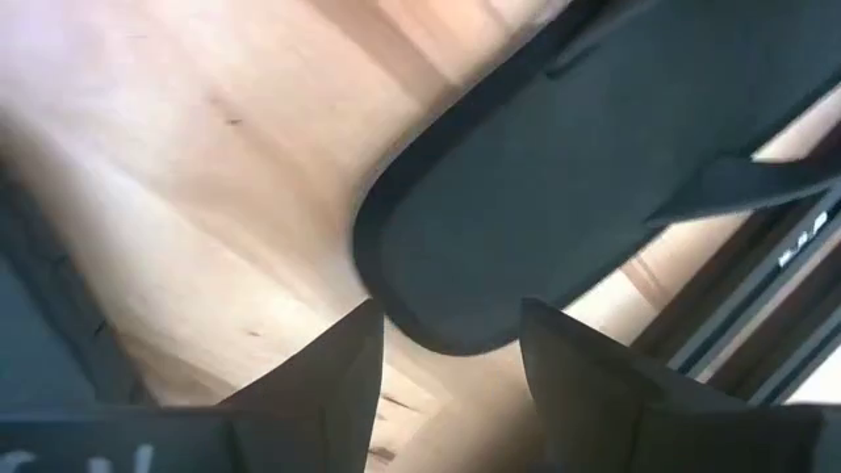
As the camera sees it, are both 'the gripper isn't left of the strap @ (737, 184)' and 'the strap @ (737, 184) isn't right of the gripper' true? No.
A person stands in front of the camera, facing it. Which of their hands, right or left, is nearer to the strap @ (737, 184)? Left.
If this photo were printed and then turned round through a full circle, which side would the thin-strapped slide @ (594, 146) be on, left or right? Right.
